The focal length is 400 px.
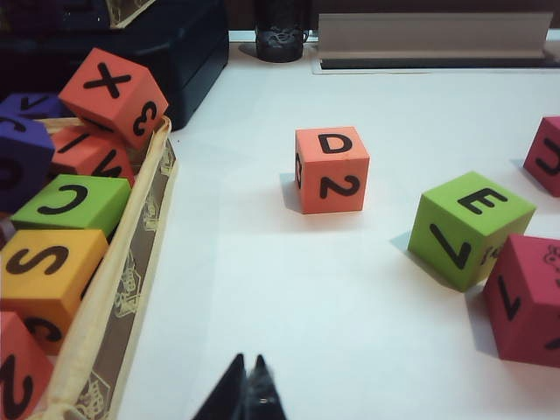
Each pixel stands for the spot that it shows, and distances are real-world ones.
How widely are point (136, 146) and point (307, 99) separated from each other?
0.24 m

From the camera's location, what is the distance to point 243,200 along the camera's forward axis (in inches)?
13.34

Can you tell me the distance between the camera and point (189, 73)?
43.6 cm

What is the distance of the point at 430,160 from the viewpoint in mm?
389

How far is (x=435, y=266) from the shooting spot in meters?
0.27

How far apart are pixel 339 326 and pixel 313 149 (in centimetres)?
13.5

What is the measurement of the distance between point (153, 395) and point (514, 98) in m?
0.52

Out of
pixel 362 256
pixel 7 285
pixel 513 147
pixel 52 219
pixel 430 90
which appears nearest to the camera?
pixel 7 285

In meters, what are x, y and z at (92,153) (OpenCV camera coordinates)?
(-0.145, -0.043, 0.297)

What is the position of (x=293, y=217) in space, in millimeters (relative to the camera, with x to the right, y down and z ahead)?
(5, 5, 320)

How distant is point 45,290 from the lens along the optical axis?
0.638 ft

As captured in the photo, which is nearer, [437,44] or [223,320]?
[223,320]

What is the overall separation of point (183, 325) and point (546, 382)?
20.5cm

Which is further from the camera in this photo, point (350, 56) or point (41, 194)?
point (350, 56)

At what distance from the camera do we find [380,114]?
47.0 cm

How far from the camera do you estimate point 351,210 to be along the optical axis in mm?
326

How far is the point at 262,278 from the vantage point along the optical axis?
26.9 cm

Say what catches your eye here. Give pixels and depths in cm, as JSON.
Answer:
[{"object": "orange cube", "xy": [332, 169], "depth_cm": 29.8}, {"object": "lime-green cube", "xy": [470, 227], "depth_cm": 23.6}]
